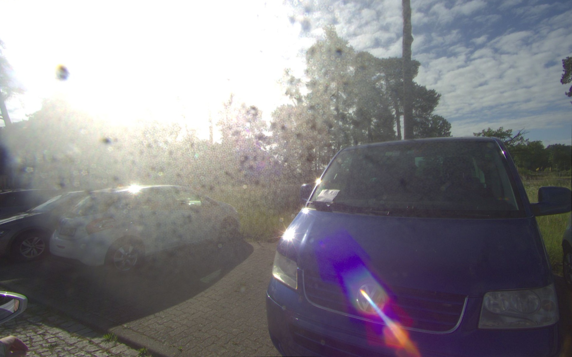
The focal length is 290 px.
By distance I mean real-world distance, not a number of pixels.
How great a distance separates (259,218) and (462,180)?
6.07 metres

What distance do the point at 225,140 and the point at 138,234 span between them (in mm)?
57975

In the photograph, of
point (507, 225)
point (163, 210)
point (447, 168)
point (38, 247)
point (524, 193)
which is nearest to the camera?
point (507, 225)

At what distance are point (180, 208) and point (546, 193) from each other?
5.70 metres

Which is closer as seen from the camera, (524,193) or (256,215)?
(524,193)

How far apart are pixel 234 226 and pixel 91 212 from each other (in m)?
3.13

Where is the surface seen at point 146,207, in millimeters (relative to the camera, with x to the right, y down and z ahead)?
(-2635, 427, 5498)

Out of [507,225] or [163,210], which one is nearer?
[507,225]

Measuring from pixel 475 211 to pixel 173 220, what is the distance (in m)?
5.20

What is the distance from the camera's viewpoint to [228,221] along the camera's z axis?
7.15 m

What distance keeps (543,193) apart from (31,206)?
9846 mm

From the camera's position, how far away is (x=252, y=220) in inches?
336

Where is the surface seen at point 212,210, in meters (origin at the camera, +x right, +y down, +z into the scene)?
(-1.70, 0.59, 6.73)

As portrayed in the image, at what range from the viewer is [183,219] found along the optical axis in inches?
236

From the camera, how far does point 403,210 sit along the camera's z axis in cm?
221

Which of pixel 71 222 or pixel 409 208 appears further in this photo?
pixel 71 222

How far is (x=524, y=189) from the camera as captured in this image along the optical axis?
6.77 feet

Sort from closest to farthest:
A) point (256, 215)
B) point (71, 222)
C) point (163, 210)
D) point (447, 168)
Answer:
point (447, 168) → point (71, 222) → point (163, 210) → point (256, 215)

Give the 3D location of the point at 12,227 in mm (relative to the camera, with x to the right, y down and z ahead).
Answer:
(-5572, 844, 5960)

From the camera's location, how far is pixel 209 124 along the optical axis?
32.5 metres

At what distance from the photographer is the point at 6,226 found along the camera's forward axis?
5897mm

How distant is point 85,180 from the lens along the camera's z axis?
67.7m

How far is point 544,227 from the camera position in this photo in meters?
1.85
